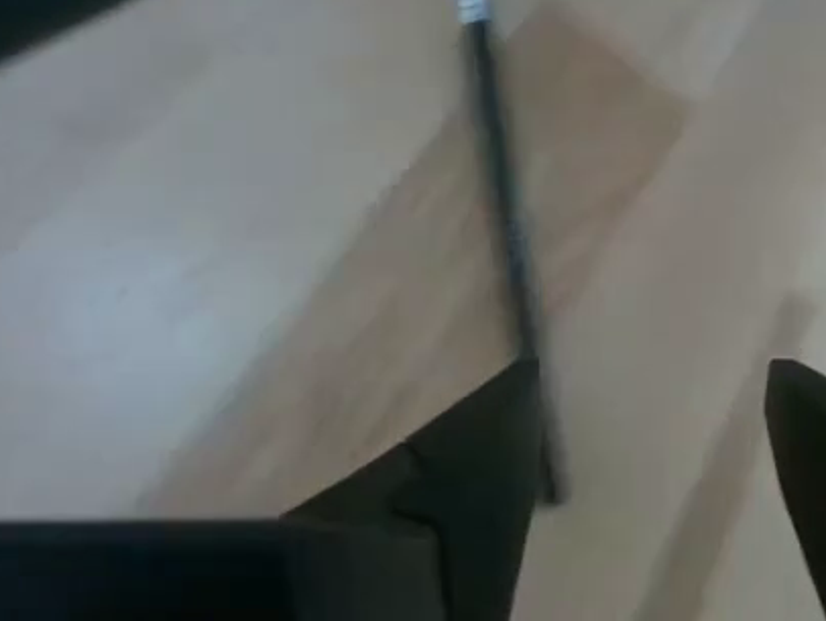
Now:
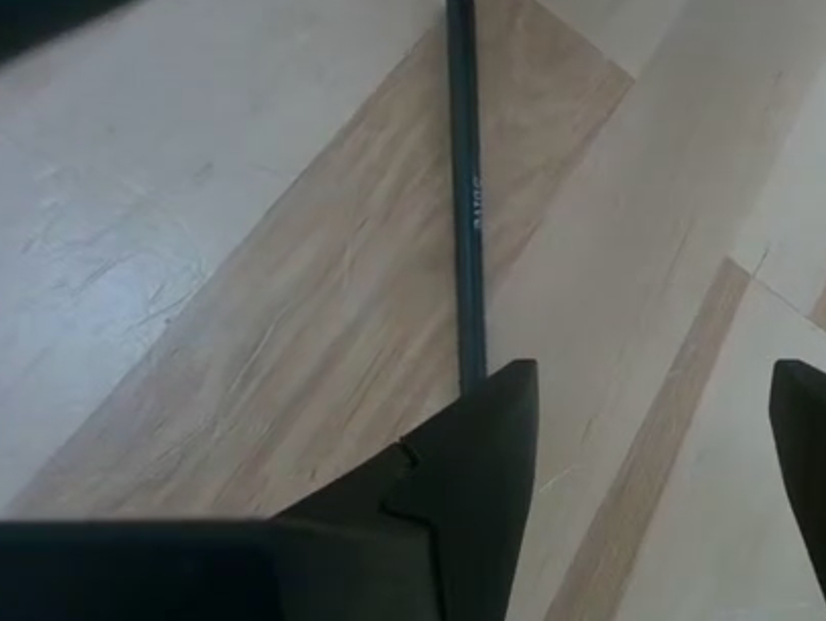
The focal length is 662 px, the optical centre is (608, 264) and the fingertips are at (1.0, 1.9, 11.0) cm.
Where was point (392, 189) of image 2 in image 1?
[457, 230]
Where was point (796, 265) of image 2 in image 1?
out of view
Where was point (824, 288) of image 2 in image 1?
out of view
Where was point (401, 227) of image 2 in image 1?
[467, 264]
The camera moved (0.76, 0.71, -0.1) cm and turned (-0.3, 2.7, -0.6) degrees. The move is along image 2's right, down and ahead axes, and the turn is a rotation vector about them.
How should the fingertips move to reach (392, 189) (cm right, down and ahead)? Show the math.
In image 1: (457, 230)
Lens distortion: small
Corrected for the turn = (457, 230) rotated by (0.3, -2.7, 0.6) degrees = (424, 224)
Parallax in y = 224 − 189 = 35 px
Pixels from centre = 224 − 264 = -40 px
Depth = (focal length × move down − pixels from centre × move ahead) / parallax = (662 × 0.71 − (-40) × (-0.1)) / 35 = (470.02 − 4) / 35 = 466.02 / 35 = 13.3 cm
Right of the camera = (x − centre x) × depth / focal length = (392 − 608) × 13.3 / 662 = -4.3 cm
Down from the camera = (y − centre y) × depth / focal length = (189 − 264) × 13.3 / 662 = -1.5 cm
Offset = (right, down, depth) − fingertips = (-4.3, -1.5, 13.3) − (1.0, 1.9, 11.0) = (-5.3, -3.4, 2.3) cm
Between the fingers? no
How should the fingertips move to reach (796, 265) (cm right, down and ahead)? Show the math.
In image 1: out of view, so can't triangulate
Estimated depth ≈ 17.7 cm
Right of the camera = (x − centre x) × depth / focal length = (796 − 608) × 17.7 / 662 = 5.0 cm
Down from the camera = (y − centre y) × depth / focal length = (265 − 264) × 17.7 / 662 = 0.0 cm
Offset = (right, down, depth) − fingertips = (5.0, 0.0, 17.7) − (1.0, 1.9, 11.0) = (4.0, -1.9, 6.7) cm
Between the fingers? no
